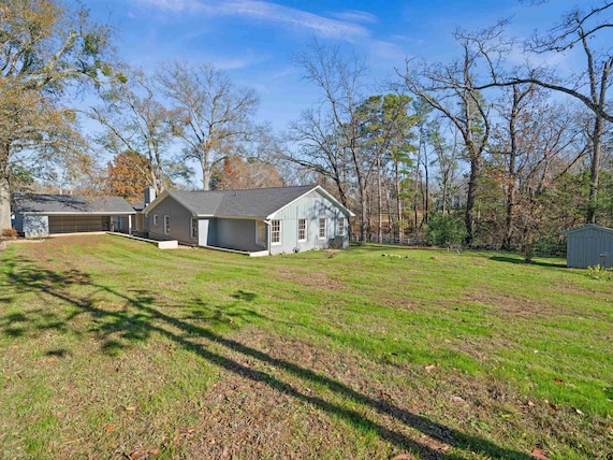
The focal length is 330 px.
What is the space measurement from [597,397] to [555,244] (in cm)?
1671

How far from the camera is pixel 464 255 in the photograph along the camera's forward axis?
14.7 meters

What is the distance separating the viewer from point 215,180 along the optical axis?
43.6 meters

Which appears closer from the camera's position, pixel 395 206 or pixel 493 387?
pixel 493 387

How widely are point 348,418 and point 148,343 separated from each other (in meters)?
3.06

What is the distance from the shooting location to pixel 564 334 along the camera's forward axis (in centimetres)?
518

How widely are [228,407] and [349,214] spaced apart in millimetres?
16941

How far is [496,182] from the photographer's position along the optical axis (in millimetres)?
18842

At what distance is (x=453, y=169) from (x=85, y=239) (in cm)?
3189

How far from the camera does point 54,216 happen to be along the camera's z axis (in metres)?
26.1

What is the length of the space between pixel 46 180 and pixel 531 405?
24.8m

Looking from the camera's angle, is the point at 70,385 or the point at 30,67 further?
the point at 30,67

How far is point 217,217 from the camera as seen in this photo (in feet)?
61.3

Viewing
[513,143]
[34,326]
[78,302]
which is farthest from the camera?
[513,143]

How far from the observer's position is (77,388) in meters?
3.49

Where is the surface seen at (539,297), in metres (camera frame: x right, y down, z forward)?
(5.16, 1.49, 7.42)

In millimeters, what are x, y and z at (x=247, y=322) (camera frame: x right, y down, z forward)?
(-999, 1561, 5504)

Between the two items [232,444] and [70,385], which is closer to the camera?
[232,444]

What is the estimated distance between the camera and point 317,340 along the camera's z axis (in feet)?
15.9

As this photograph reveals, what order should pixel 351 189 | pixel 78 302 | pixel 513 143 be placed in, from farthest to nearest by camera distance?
pixel 351 189 > pixel 513 143 > pixel 78 302

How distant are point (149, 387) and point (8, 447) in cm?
118

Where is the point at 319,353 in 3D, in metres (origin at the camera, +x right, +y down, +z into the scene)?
(0.17, 1.65, 4.43)

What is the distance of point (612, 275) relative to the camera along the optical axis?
9.71 metres
